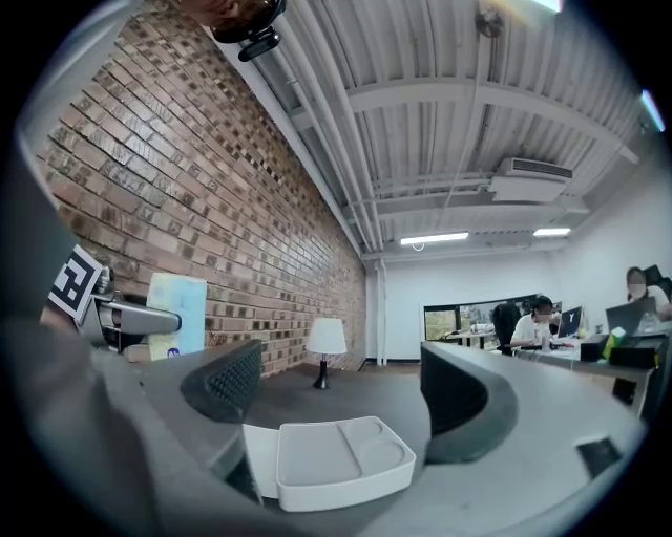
Determine the distance from pixel (375,170) to pixel (230,181).
a) 4.9 m
b) 1.9 m
c) 8.0 m
d) 3.0 m
b)
Can you tell how far pixel (230,181) is from the camera?
a) 0.9 m
b) 1.7 m
c) 1.2 m
d) 0.6 m
d)
How much further away from here is pixel (453,262) than pixel (375,170)?
a) 2.0 m
b) 2.8 m
c) 1.4 m
d) 3.9 m
c)
2 m — is pixel (347,206) closer than that to the camera?
a) No
b) Yes
a)
Farther one, pixel (413,142) or pixel (439,319)?
a) pixel (439,319)
b) pixel (413,142)
a)
Pixel (453,262) is how far from pixel (413,142)?
a) 3.0 m
b) 13.5 m
c) 5.0 m
d) 8.2 m
a)
Camera-to-pixel (273,296) range?
a) 2.5 m
b) 1.8 m
c) 1.2 m
d) 0.9 m
d)
